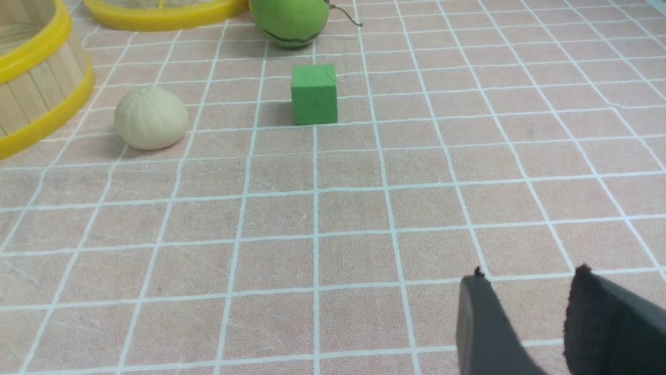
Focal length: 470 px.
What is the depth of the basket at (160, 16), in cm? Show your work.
Physical size ≈ 16.1 cm
Edge pixels: (91, 15), (236, 15)
Apparent size = 236 - 91 = 145 px
Distance = focal length * physical size / apparent size = 470 * 16.1 / 145 = 52.2 cm
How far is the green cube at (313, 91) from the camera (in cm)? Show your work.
Physical size ≈ 4.7 cm
Edge pixels: (312, 64), (315, 123)
Apparent size = sqrt((315 - 312)^2 + (123 - 64)^2) = 59 px
Distance = focal length * physical size / apparent size = 470 * 4.7 / 59 = 37.4 cm
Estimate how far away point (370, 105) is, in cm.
40.1
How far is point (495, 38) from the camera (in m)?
0.483
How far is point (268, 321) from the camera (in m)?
0.253
